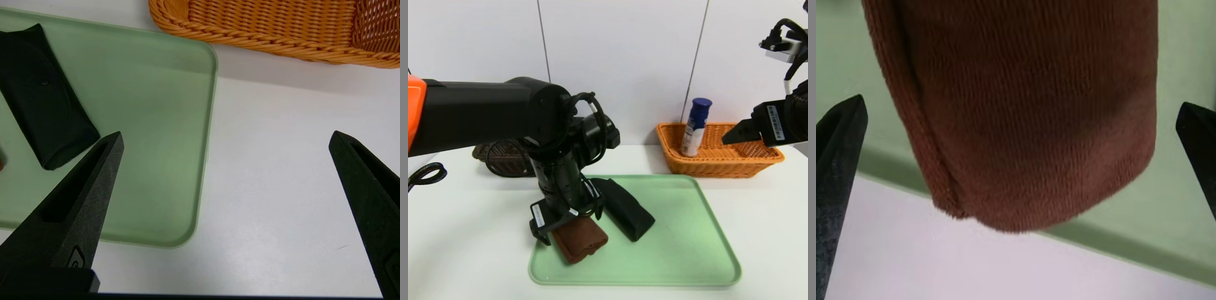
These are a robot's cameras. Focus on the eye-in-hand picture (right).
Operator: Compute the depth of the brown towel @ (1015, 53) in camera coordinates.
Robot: About 3.8 in.
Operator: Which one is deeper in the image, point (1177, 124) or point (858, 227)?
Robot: Point (858, 227).
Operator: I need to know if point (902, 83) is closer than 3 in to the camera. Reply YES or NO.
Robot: NO.
